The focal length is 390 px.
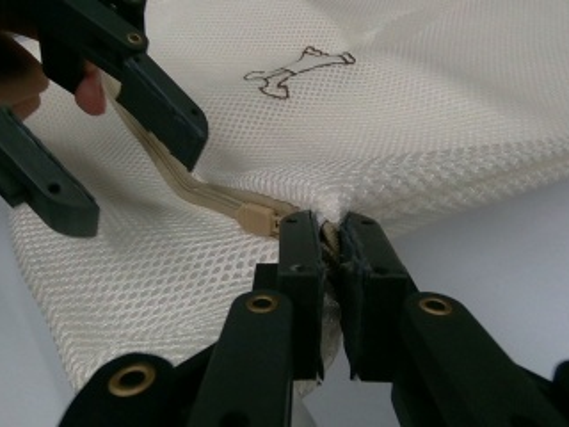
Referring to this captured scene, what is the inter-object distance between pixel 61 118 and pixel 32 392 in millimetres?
157

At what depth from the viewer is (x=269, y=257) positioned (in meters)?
0.11

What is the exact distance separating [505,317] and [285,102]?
0.525ft

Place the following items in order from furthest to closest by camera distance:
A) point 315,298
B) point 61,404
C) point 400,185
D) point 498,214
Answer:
point 498,214 > point 61,404 > point 400,185 > point 315,298

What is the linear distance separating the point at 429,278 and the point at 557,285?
5.6 cm

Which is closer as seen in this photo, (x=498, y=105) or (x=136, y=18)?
(x=136, y=18)

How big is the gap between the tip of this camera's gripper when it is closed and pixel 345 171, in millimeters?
23

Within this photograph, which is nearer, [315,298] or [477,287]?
[315,298]

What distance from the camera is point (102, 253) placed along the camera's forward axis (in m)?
0.13

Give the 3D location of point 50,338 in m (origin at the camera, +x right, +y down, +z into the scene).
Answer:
(-0.103, 0.055, 0.170)

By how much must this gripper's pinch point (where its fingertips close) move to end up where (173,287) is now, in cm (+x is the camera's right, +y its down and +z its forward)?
(-4.2, 1.3, 0.1)

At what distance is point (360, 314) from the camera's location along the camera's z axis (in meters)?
0.07

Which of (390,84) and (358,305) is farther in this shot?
(390,84)

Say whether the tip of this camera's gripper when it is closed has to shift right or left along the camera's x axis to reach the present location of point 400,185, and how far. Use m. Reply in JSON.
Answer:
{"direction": "right", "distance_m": 0.025}

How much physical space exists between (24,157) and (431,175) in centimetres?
11.6

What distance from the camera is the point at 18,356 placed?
166mm

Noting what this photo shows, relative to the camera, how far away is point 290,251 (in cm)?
8.2

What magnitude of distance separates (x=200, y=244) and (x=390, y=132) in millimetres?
137

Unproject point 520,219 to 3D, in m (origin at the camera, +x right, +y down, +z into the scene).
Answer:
(0.117, 0.003, 0.190)

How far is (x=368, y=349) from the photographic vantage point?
0.07 meters

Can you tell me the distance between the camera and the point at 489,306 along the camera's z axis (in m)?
0.17

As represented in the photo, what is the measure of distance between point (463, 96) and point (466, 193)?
0.12 metres

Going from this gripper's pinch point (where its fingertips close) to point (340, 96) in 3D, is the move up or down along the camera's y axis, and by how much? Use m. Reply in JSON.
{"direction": "up", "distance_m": 0.079}

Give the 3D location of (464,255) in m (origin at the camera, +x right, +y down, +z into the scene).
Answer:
(0.085, 0.020, 0.181)

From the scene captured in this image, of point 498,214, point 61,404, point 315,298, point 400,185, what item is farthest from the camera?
point 498,214

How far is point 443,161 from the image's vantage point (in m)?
0.13

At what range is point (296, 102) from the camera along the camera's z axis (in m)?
0.23
